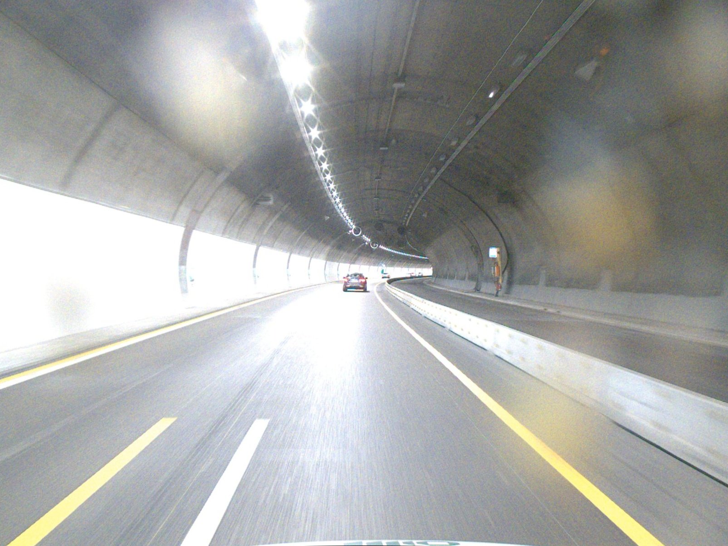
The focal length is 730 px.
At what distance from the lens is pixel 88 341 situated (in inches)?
608

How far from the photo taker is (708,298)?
2090 centimetres

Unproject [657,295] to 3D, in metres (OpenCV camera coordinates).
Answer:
(9.72, 0.71, 24.33)

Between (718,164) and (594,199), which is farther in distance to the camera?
(594,199)

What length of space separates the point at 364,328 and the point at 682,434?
13.9m

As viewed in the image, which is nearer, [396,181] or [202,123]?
[202,123]

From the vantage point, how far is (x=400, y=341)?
640 inches

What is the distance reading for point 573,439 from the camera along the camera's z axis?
6711 millimetres

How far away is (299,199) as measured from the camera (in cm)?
5058

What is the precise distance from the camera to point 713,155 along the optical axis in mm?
19104

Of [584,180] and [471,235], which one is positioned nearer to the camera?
[584,180]

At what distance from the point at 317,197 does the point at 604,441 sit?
49.7 metres

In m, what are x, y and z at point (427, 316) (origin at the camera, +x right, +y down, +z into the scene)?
(2.18, 1.42, 25.19)

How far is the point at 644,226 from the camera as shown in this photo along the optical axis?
25.3 metres

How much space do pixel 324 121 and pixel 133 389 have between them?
23.2 meters

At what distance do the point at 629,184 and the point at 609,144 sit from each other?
176 cm

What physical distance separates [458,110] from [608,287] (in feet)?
29.7

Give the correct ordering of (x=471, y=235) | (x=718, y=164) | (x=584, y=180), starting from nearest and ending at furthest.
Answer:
(x=718, y=164)
(x=584, y=180)
(x=471, y=235)

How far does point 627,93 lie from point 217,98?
11438 mm

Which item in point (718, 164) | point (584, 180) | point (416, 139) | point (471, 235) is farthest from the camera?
point (471, 235)

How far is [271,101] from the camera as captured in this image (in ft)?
80.7

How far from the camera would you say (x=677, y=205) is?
22368 mm

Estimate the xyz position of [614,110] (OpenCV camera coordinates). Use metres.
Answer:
(7.38, -4.56, 21.67)
